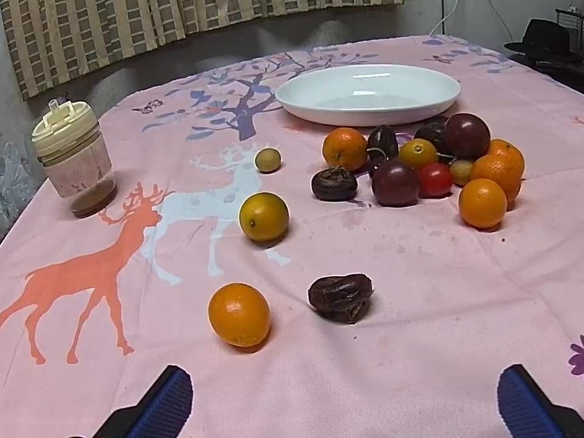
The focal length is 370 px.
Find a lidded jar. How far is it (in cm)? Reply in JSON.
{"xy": [73, 158], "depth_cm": 30.7}
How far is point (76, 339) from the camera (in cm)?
21.9
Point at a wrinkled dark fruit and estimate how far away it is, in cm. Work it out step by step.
Pixel: (341, 296)
Opposite edges: (309, 303), (370, 297)
Size in pixels = √((370 − 309)² + (303 − 297)²) = 61 px
Physical size ≈ 3.6 cm
Distance from the camera = focal length × physical size / size in pixels = 370 × 3.6 / 61 = 21.8 cm
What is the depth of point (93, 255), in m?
0.292
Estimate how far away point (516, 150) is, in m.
0.305
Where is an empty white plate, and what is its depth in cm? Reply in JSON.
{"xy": [368, 94], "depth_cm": 52.5}
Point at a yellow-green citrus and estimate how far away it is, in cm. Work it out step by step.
Pixel: (263, 217)
Opposite edges: (252, 194), (276, 241)
Size in pixels = √((276 − 252)² + (241 − 194)²) = 53 px
Physical size ≈ 4.0 cm
Distance from the camera = focal length × physical size / size in pixels = 370 × 4.0 / 53 = 27.9 cm
